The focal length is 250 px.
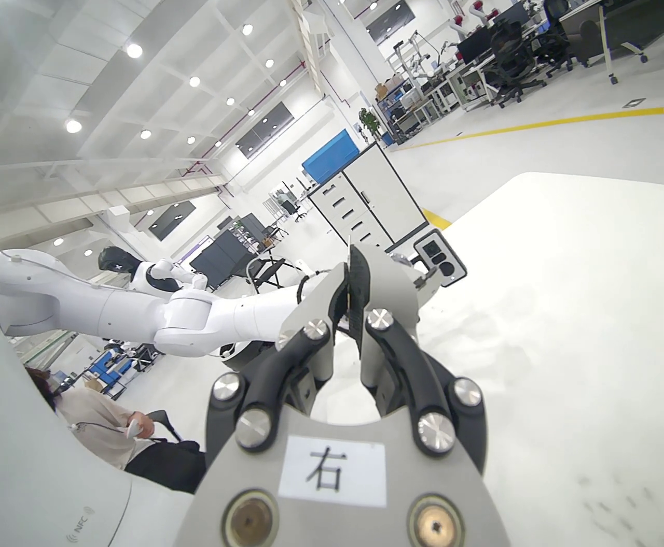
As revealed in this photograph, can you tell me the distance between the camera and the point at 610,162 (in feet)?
4.91

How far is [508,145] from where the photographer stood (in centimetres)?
268.2

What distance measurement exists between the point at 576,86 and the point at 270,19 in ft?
17.22

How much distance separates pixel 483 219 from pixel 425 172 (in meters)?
3.74

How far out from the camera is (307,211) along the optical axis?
6.64 meters

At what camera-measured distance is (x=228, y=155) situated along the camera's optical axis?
22.118ft

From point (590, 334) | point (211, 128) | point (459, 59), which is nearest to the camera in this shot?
point (590, 334)

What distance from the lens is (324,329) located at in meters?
0.09

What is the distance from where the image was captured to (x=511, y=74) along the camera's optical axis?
3716 millimetres

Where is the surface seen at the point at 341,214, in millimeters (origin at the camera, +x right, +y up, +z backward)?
(17, 453, -2399)

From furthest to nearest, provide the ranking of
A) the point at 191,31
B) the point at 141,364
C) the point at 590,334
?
the point at 141,364 > the point at 191,31 > the point at 590,334

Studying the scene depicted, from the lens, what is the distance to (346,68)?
19.069 ft

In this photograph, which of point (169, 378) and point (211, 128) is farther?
point (211, 128)

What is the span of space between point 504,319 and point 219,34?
600.2 cm

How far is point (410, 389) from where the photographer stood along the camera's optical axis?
7.3cm

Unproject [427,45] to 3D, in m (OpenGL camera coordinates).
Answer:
(2.070, 5.202, -5.740)

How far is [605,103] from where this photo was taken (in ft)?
6.72

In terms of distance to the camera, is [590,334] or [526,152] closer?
[590,334]

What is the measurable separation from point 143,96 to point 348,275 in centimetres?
606.4

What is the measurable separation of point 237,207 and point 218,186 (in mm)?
832

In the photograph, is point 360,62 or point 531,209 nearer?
point 531,209

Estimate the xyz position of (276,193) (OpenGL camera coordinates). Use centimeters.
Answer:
(-172.9, 186.6, -678.1)

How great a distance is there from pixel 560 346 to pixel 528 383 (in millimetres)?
55
